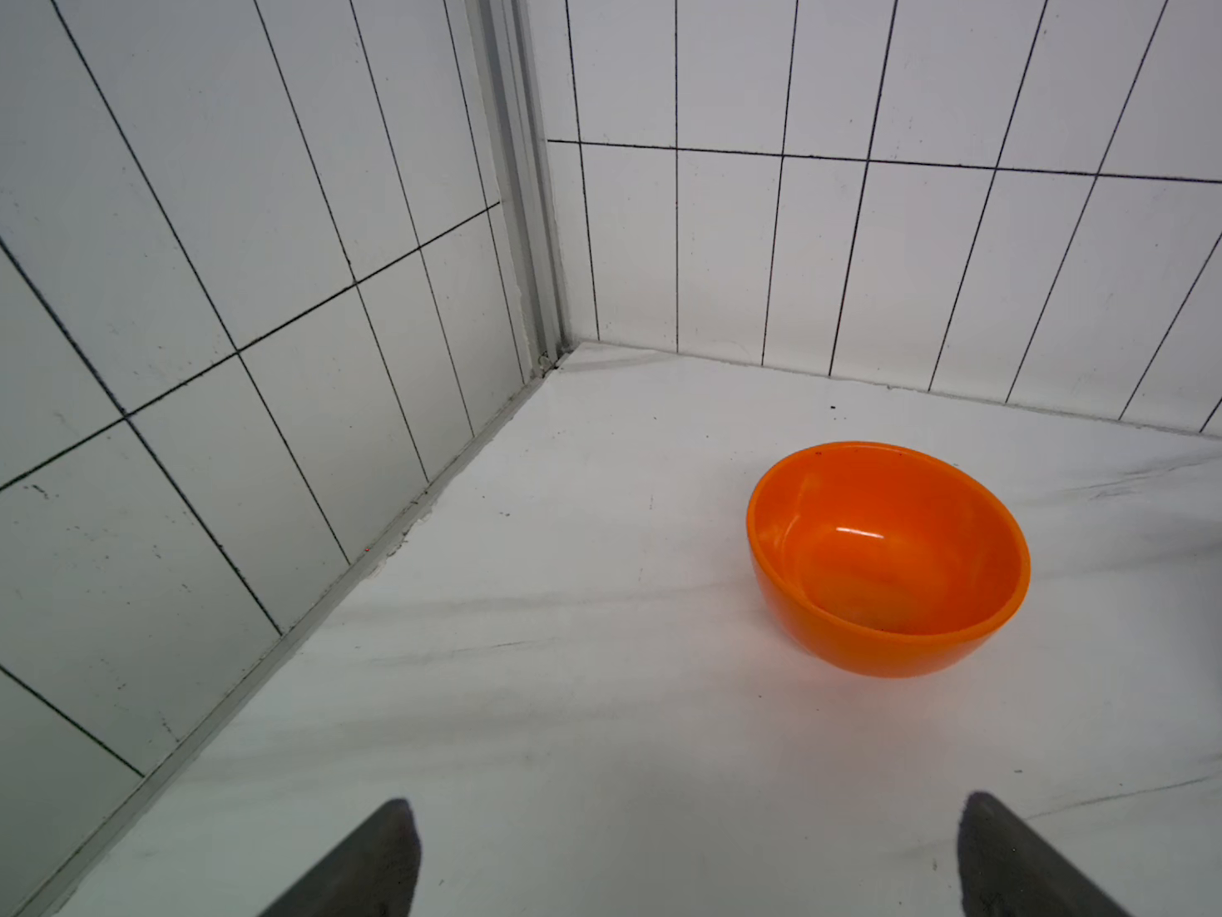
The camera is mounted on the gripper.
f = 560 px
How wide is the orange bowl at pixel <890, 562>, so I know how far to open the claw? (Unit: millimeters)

about 111 millimetres

